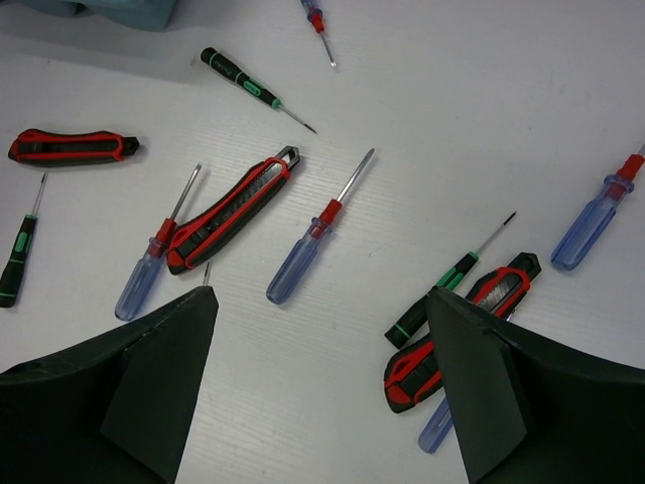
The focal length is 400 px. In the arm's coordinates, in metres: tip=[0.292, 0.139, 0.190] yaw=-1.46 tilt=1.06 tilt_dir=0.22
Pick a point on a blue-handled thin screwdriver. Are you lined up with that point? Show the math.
Blue-handled thin screwdriver: at (303, 252)
Where the gripper would land if it went straight down: (367, 307)
Gap right in the picture ≈ -0.050 m
Gap up in the picture ≈ 0.046 m
Picture right, in the arm's axes = (cos(yaw), sin(yaw)) = (cos(-1.46), sin(-1.46)) = (0.111, -0.994)
Picture up, in the arm's axes = (-sin(yaw), cos(yaw)) = (0.994, 0.111)
Move = gap right × picture right + gap up × picture up = -0.050 × (0.111, -0.994) + 0.046 × (0.994, 0.111) = (0.040, 0.055) m
Target = tip + move = (0.292, 0.139) + (0.040, 0.055) = (0.332, 0.194) m
Length of the move = √(0.040² + 0.055²) = 0.068 m
Lined up (within 0.02 m)? 0.068 ≥ 0.02, so no
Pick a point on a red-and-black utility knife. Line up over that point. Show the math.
Red-and-black utility knife: at (203, 236)
Where the gripper would land if it went straight down: (367, 307)
Gap right in the picture ≈ -0.143 m
Gap up in the picture ≈ 0.063 m
Picture right, in the arm's axes = (cos(yaw), sin(yaw)) = (cos(-1.46), sin(-1.46)) = (0.111, -0.994)
Picture up, in the arm's axes = (-sin(yaw), cos(yaw)) = (0.994, 0.111)
Move = gap right × picture right + gap up × picture up = -0.143 × (0.111, -0.994) + 0.063 × (0.994, 0.111) = (0.047, 0.149) m
Target = tip + move = (0.292, 0.139) + (0.047, 0.149) = (0.339, 0.288) m
Length of the move = √(0.047² + 0.149²) = 0.156 m
Lined up to begin with (within 0.02 m)? 0.156 ≥ 0.02, so no
